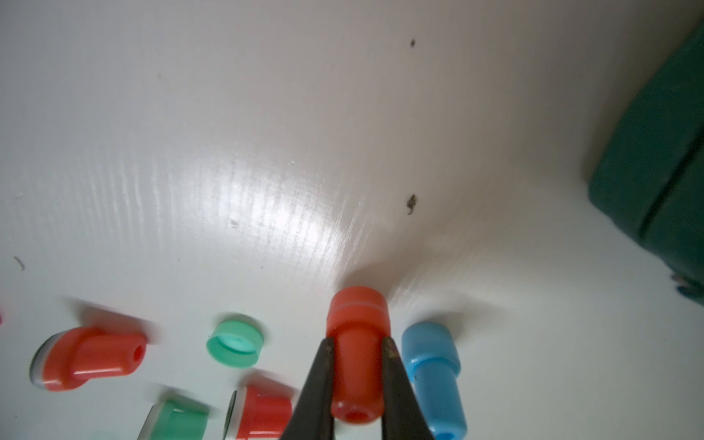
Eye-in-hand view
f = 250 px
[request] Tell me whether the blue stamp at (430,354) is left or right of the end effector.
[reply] right
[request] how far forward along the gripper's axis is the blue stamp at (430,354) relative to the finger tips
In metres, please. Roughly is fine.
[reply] 0.01 metres
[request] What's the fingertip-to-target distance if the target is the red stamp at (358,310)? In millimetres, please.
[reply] 17 millimetres
